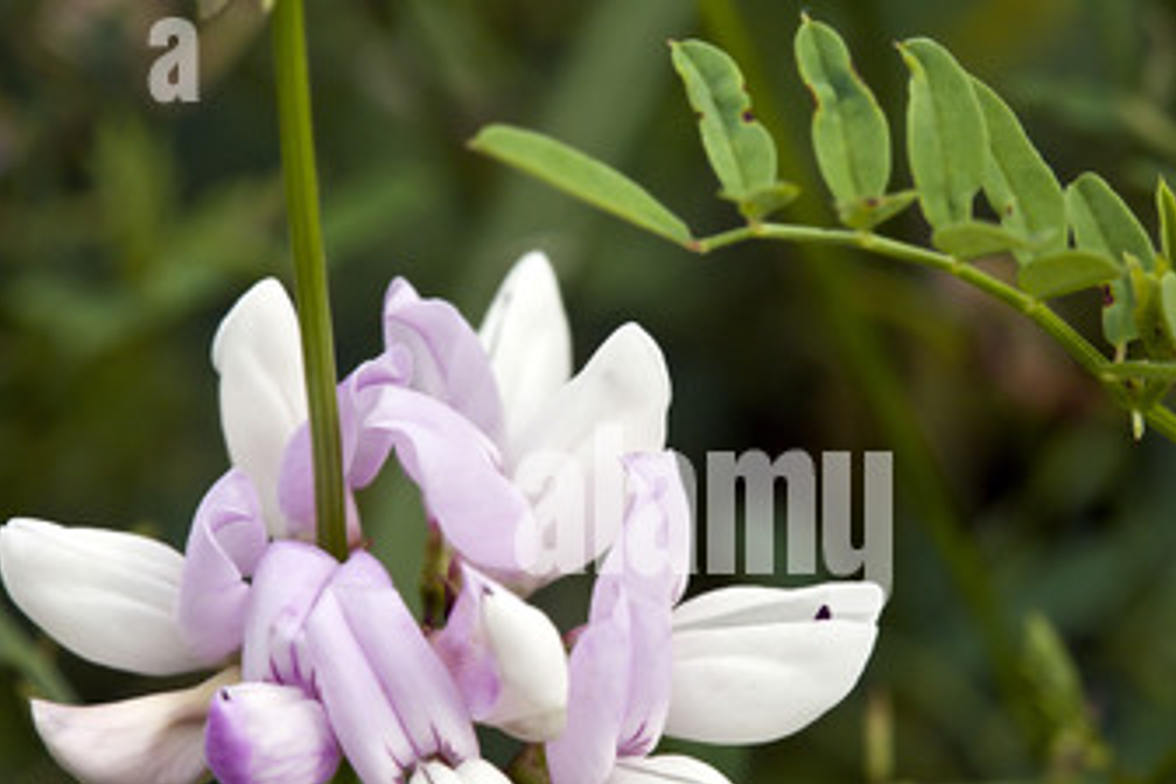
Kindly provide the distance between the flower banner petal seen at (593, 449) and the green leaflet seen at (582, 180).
0.011 m
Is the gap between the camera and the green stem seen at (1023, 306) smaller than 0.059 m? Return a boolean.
False
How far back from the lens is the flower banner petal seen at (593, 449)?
0.127 m
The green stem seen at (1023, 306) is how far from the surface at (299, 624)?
0.031 m
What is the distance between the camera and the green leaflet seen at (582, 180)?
0.123 m
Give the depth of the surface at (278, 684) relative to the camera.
0.122 m
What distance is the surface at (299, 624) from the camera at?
0.120 m
